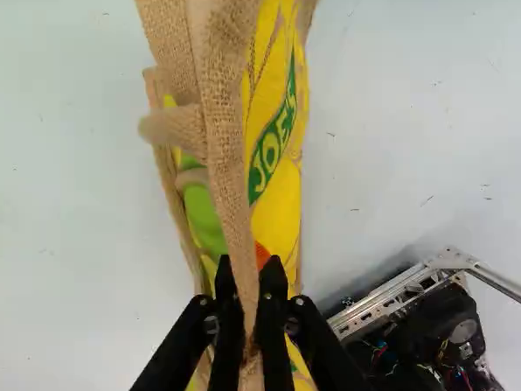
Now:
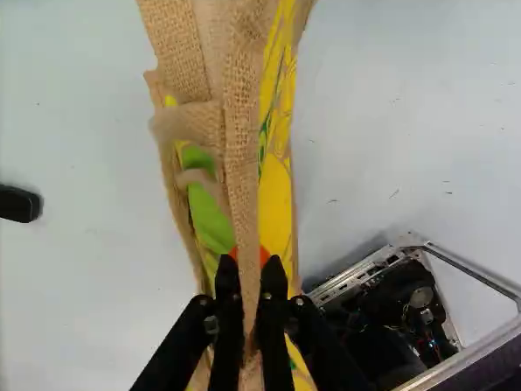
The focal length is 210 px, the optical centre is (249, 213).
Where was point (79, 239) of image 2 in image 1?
[33, 261]
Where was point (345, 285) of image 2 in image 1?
[369, 315]
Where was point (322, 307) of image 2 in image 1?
[340, 341]
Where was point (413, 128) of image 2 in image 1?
[456, 119]
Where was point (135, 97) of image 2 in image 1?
[95, 73]
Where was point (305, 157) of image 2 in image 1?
[323, 155]
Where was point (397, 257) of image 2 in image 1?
[433, 281]
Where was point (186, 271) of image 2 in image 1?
[173, 297]
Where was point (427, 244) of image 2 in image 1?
[473, 267]
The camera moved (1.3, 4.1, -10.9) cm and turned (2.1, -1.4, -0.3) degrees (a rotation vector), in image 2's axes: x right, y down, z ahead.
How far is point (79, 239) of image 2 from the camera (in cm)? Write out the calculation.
Same point in image 1: (33, 261)
Lens distortion: too large to triangulate
Depth ≈ 50.5 cm
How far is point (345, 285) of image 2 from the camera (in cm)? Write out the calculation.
Same point in image 1: (369, 315)
Lens distortion: small
Without the rotation = (369, 315) rotated by (-2.1, 1.4, 0.3) degrees = (378, 327)
Shift in y = 327 - 285 = 42 px
Pixels from centre = 327 - 213 = 114 px
Depth = (focal length * move down - pixels from centre * move ahead) / shift = (210 * 4.1 - 114 * (-10.9)) / 42 = (861 - (-1242.6)) / 42 = 2103.6 / 42 = 50.1 cm
